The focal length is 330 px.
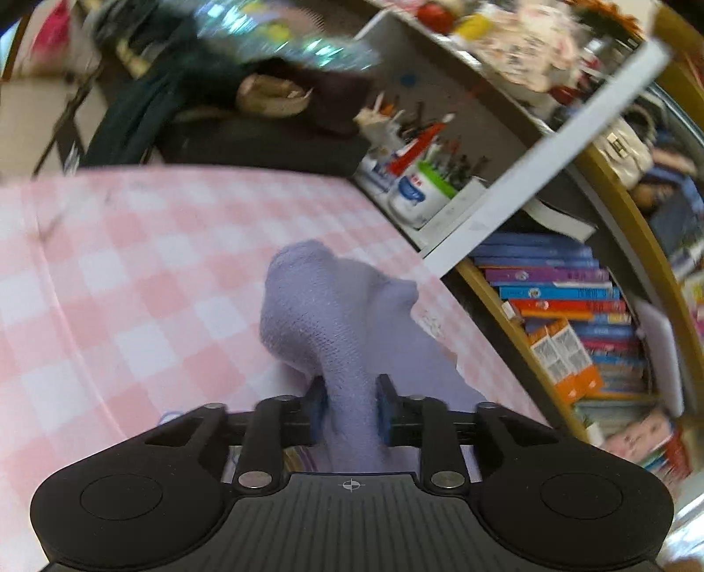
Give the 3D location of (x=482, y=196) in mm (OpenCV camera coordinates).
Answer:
(206, -171, 473)

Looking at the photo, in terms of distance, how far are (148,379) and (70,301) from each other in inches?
2.23

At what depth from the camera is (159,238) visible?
178mm

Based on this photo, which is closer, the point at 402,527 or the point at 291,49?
the point at 402,527

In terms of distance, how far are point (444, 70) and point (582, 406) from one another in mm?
795

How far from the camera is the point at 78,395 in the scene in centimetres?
9.7

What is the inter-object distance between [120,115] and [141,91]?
33mm

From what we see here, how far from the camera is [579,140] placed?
0.344 m

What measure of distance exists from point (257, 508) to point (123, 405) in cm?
9.9

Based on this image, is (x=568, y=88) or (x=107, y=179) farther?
(x=568, y=88)

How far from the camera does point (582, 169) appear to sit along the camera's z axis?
0.437 m

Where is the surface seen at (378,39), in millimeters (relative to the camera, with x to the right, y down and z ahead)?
(53, -542, 513)

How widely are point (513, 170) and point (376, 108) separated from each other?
345 mm

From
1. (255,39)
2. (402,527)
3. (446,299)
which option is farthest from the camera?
(446,299)

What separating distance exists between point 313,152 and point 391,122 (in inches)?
12.88

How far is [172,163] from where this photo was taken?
10.22 inches

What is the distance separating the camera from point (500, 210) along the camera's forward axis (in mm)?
429

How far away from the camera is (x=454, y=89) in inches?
25.28

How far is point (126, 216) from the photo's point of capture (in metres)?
0.167

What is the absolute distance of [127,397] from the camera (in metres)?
0.114

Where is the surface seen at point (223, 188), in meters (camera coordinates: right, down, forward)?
(-0.112, -0.100, 0.259)

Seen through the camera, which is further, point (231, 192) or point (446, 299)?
point (446, 299)

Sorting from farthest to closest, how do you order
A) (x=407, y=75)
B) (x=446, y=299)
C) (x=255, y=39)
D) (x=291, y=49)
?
(x=407, y=75) > (x=446, y=299) > (x=291, y=49) > (x=255, y=39)
